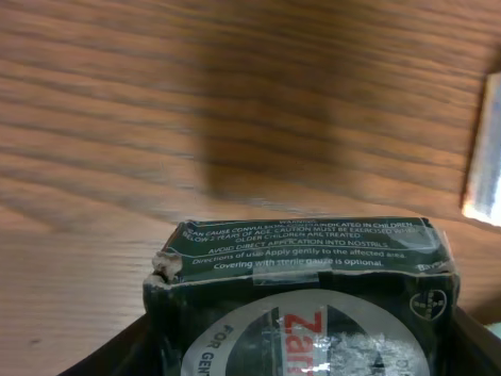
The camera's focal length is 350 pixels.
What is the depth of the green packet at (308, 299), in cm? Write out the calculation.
Real size ≈ 6.1 cm
Endpoints: (145, 301), (455, 299)
Size in pixels = √((455 − 145)² + (301 − 299)²) = 310 px
Distance = focal length × real size ÷ size in pixels = 350 × 6.1 ÷ 310 = 6.9 cm
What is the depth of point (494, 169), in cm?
16.0
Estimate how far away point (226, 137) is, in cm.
16.3
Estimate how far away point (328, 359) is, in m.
0.068
